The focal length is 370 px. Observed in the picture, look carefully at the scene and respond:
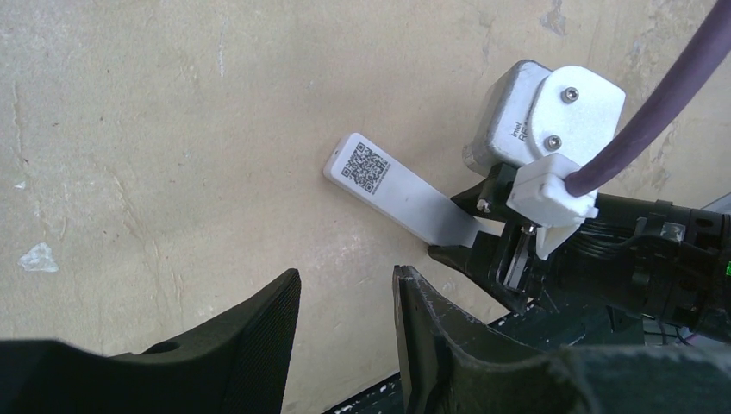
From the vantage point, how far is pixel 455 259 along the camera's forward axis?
0.252 meters

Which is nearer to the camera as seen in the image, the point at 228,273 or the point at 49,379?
the point at 49,379

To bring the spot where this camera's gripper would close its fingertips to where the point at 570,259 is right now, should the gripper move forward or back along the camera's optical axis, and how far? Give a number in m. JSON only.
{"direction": "forward", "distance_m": 0.041}

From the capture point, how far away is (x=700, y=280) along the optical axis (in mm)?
162

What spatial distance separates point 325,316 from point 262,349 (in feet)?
0.638

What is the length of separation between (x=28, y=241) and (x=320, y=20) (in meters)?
0.217

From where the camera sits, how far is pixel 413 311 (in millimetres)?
105

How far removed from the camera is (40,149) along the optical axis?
0.200m

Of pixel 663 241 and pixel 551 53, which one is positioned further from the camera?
pixel 551 53

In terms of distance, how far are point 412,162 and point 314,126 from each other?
81mm

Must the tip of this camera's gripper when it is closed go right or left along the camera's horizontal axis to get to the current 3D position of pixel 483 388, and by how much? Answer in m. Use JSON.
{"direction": "right", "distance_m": 0.023}

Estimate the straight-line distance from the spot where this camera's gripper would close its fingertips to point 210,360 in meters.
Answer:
0.090

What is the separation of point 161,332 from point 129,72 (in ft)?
0.522

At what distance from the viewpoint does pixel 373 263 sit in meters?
0.288

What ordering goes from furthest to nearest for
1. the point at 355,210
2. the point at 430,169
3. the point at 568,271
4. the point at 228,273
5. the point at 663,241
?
the point at 430,169
the point at 355,210
the point at 228,273
the point at 568,271
the point at 663,241

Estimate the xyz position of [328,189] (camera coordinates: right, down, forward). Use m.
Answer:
(-0.030, -0.015, 0.266)

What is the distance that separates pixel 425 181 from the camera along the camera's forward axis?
296mm

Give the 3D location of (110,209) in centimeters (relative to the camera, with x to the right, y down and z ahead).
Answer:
(-15.4, -0.1, 21.6)

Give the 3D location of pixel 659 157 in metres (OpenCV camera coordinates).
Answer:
(0.323, -0.059, 0.409)

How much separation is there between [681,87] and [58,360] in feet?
0.456

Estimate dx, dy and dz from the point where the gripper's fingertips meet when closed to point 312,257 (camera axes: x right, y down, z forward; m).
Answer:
(-0.035, 0.010, 0.120)

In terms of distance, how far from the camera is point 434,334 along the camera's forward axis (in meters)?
0.081

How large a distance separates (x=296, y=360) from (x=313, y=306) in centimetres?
4.2

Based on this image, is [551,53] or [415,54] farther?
[551,53]

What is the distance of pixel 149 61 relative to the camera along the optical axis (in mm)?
214

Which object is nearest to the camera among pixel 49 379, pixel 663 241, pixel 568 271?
pixel 49 379

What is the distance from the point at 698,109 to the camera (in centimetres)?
42.5
